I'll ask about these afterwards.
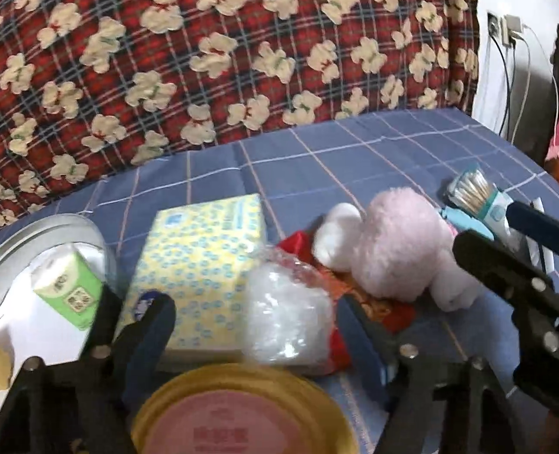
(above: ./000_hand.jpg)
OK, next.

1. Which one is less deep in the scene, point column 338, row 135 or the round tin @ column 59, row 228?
Closer: the round tin @ column 59, row 228
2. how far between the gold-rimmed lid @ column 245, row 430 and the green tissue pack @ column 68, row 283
Straight line: 6.4 in.
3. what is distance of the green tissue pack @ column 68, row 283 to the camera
About 5.8 in from the camera.
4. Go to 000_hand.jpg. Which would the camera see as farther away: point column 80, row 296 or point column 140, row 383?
Point column 80, row 296 is further.
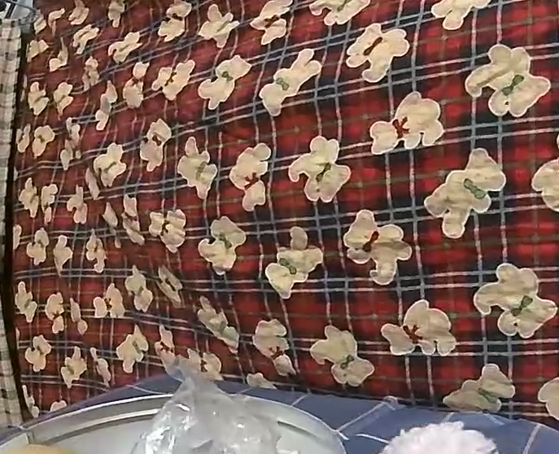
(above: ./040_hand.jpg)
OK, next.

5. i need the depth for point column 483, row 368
Around 17.2 in.
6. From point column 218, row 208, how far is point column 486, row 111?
About 13.0 in apart.
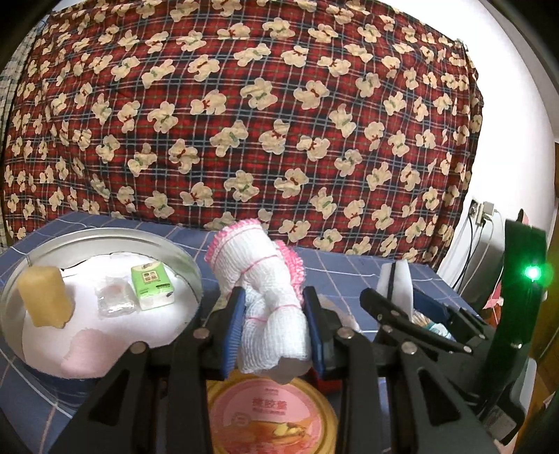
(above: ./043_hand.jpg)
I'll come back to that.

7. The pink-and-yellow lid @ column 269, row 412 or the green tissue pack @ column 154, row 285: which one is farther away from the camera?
That would be the green tissue pack.
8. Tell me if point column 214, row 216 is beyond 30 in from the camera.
no
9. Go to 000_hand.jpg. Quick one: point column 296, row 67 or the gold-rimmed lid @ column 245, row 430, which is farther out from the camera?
Point column 296, row 67, by depth.
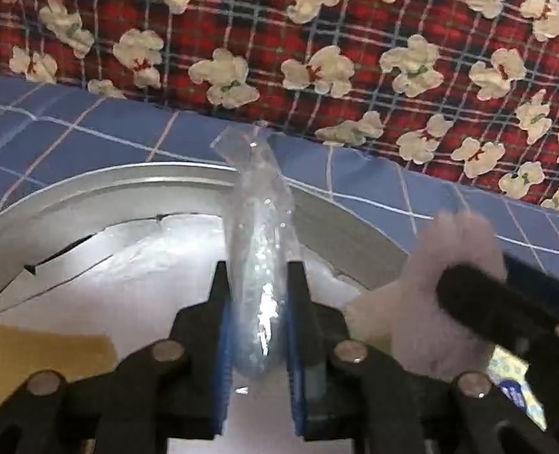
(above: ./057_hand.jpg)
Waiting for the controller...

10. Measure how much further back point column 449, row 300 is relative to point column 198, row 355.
Estimated 1.5 in.
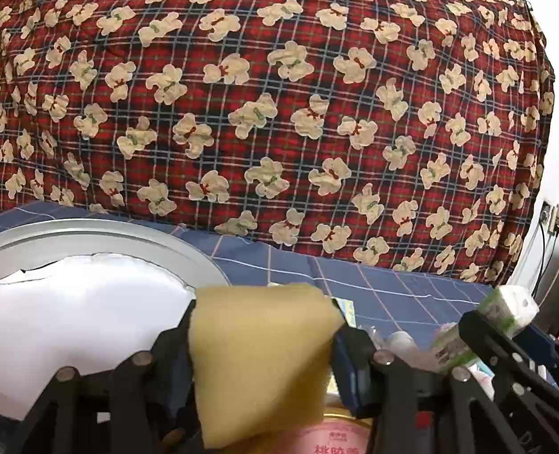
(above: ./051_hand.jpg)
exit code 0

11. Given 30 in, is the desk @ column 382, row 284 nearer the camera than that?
yes
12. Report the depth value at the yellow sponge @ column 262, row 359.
Its depth is about 3.4 in.
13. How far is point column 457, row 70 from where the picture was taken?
About 16.6 in.
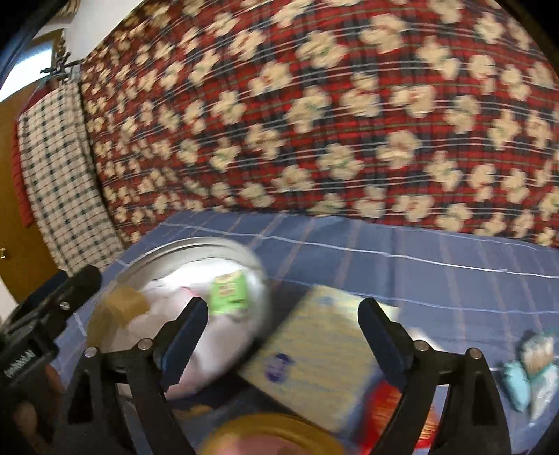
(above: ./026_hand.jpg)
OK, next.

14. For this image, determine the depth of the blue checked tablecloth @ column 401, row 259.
12.0 in or so.
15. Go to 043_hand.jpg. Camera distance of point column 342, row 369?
Roughly 2.5 in from the viewpoint.
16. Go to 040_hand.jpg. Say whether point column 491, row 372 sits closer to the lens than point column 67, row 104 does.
yes
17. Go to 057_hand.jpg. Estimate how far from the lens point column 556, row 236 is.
Roughly 18.1 in.
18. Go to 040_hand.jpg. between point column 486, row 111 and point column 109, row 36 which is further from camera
Point column 109, row 36, by depth.
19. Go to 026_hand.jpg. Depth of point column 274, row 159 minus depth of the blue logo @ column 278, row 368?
by 9.6 in
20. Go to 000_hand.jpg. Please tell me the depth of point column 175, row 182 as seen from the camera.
13.7 in from the camera.
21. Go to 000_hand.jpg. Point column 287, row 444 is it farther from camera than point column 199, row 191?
no
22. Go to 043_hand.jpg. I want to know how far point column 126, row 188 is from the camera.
16.3 in, roughly.
